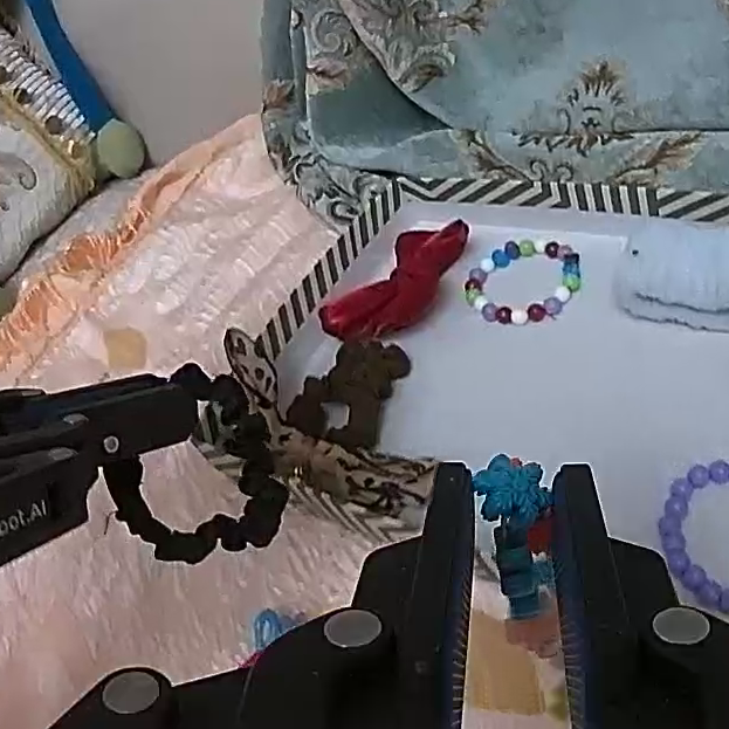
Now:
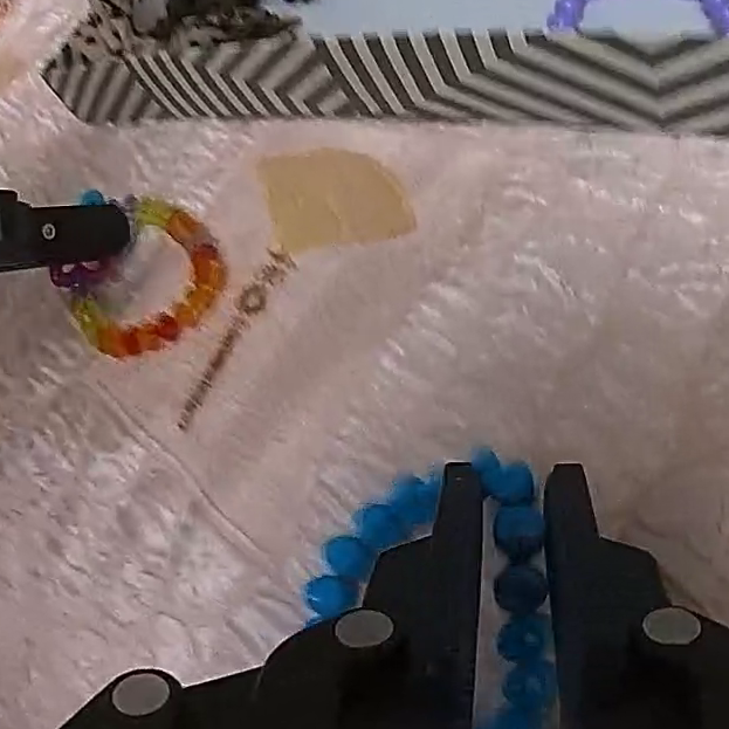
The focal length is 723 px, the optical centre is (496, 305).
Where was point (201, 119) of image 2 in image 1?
[348, 527]
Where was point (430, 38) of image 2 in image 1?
hidden
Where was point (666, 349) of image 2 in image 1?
out of view
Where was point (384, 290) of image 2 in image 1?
out of view
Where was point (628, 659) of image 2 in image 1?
on the gripper
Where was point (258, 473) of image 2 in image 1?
out of view
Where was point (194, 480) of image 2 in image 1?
out of view
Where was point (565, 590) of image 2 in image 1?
on the gripper
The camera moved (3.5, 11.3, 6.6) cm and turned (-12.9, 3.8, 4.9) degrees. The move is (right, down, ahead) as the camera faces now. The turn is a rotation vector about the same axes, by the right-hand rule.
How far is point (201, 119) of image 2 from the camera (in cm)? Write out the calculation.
In image 1: (348, 527)
Lens distortion: too large to triangulate
Estimated depth ≈ 27.2 cm
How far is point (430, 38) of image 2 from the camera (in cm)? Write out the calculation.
In image 1: hidden, so can't triangulate
Estimated depth ≈ 19.1 cm
